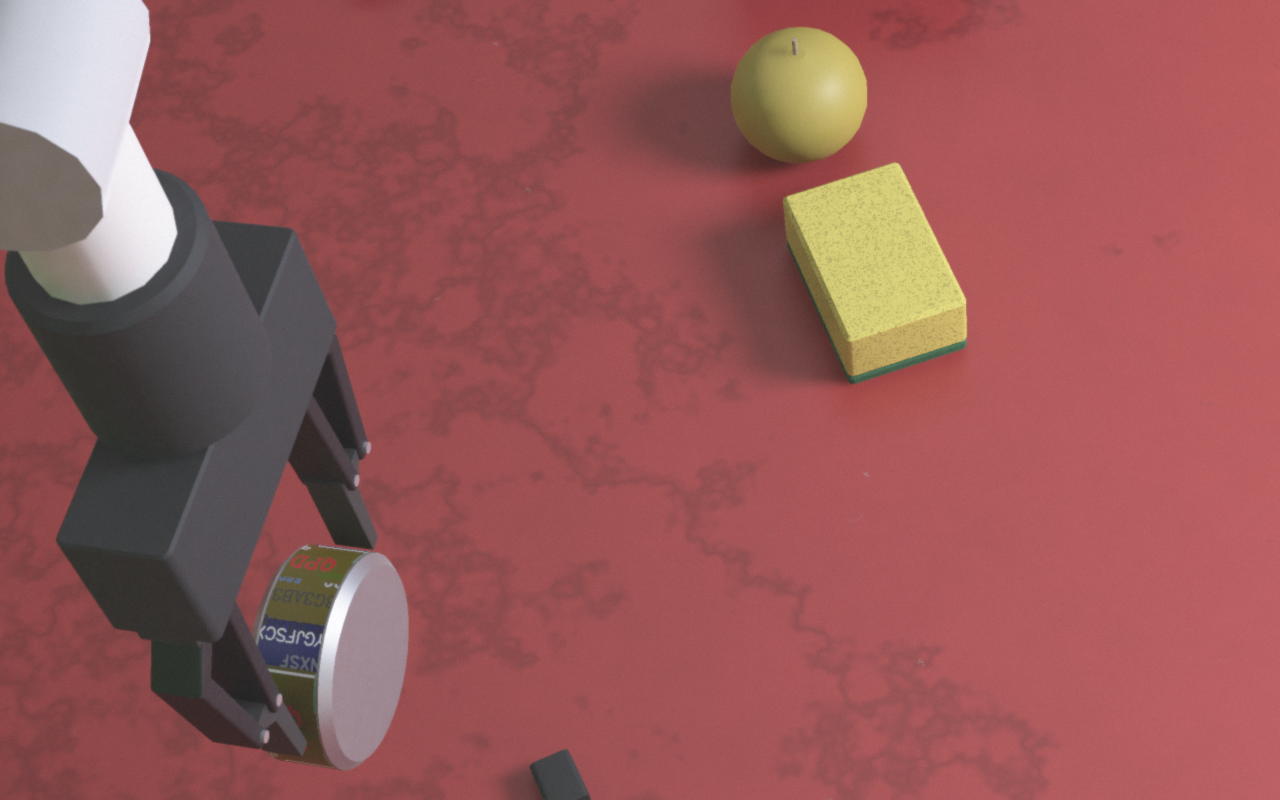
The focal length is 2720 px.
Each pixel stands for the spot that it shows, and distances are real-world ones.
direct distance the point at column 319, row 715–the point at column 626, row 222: 0.41 meters.
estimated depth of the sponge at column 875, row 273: 1.27 meters.
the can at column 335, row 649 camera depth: 1.02 meters.
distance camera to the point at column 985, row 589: 1.21 meters.
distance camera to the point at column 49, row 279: 0.83 meters.
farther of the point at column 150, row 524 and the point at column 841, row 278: The point at column 841, row 278.
